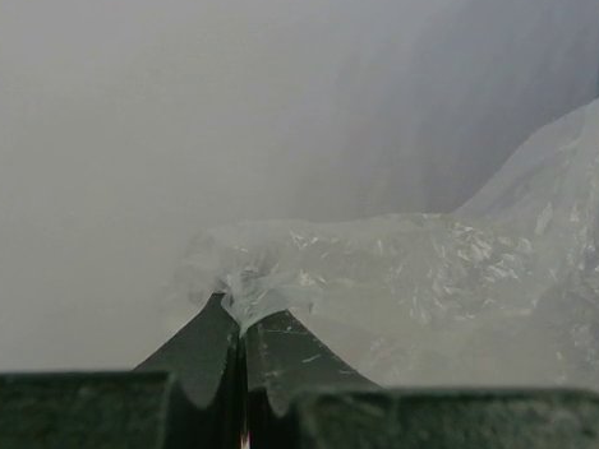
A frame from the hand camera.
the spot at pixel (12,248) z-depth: 0.468 metres
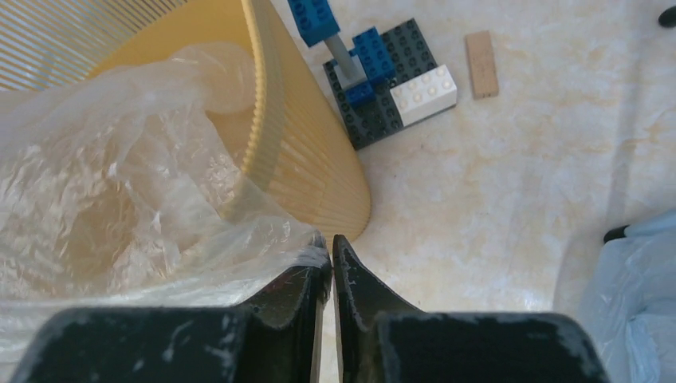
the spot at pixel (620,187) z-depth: 0.340 metres
